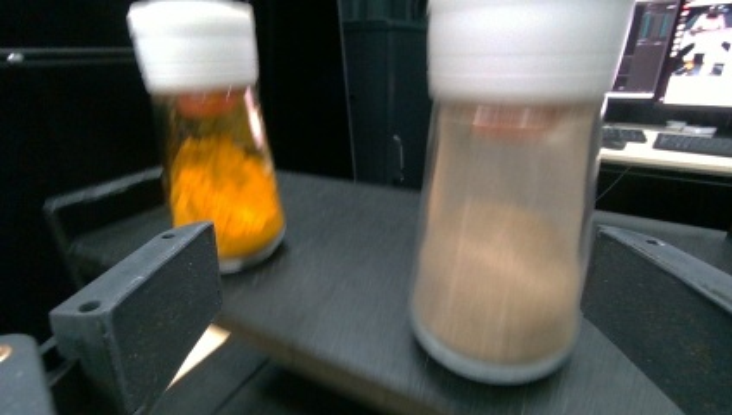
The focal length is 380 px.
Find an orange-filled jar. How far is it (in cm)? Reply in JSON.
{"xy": [194, 40], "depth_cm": 16.9}
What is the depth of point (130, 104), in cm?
101.9
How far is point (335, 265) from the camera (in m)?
0.227
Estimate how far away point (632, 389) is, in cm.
13.9
